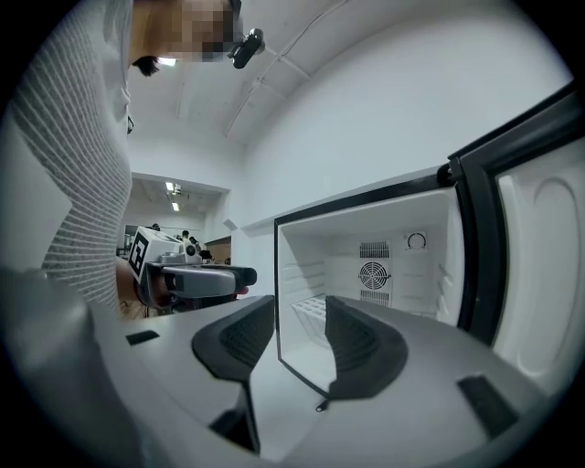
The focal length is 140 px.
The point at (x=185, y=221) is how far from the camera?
~404.4 cm
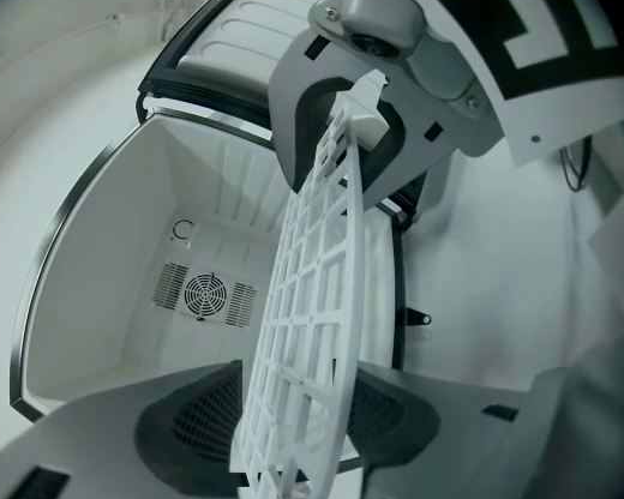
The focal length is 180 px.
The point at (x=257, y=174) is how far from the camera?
~26.9 cm
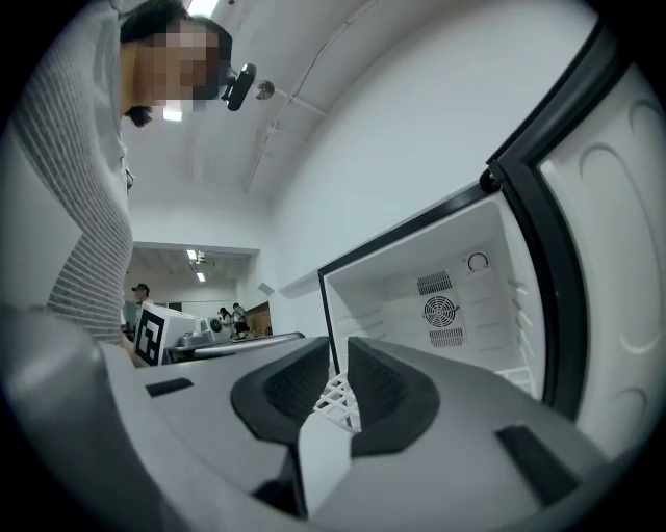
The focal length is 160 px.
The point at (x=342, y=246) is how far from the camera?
~117.7 cm
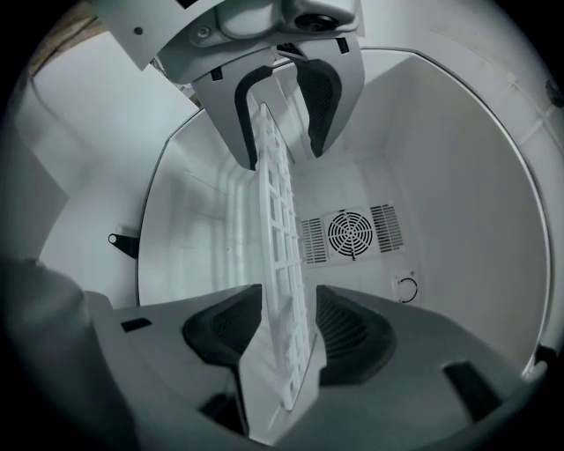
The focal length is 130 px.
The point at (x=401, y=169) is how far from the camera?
~20.0 cm
